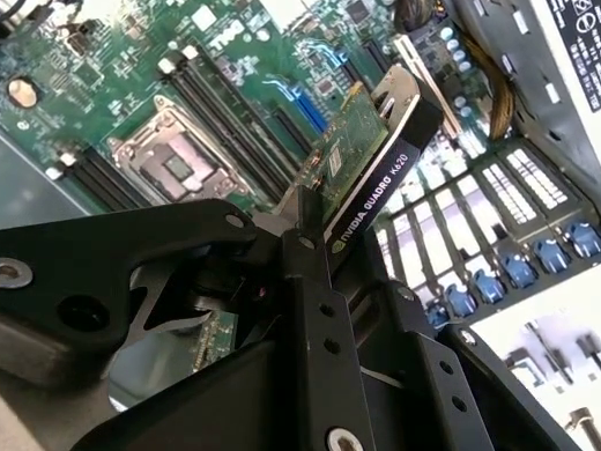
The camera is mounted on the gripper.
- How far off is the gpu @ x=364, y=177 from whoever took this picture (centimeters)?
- 12.9 centimeters
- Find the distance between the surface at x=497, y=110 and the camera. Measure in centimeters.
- 27.8 centimeters
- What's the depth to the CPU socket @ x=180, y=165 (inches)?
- 14.8 inches
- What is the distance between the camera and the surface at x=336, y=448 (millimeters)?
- 61 millimeters
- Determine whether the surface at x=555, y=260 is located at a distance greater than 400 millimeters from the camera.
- no
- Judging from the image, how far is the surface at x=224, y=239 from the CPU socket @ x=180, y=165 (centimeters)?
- 29.2 centimeters
